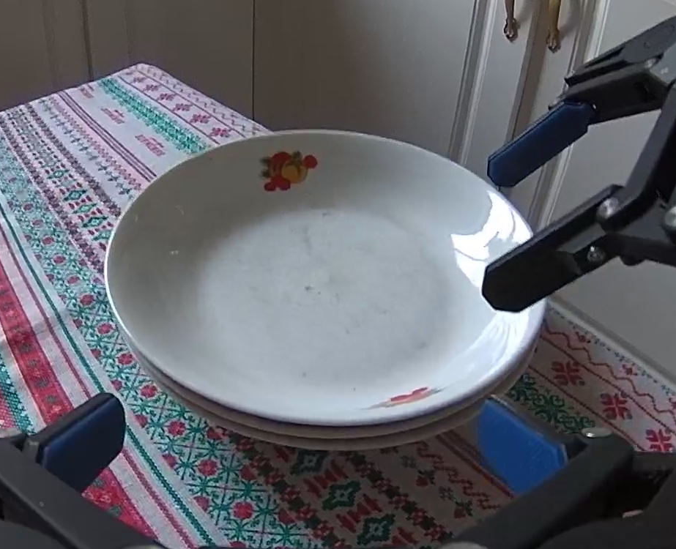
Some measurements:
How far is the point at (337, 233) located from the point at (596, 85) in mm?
145
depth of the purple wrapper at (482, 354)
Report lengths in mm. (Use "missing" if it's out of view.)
missing
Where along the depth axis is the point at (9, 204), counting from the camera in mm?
308
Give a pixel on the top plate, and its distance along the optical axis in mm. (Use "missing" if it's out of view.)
(324, 276), 251 millimeters
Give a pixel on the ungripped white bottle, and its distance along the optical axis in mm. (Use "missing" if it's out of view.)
missing
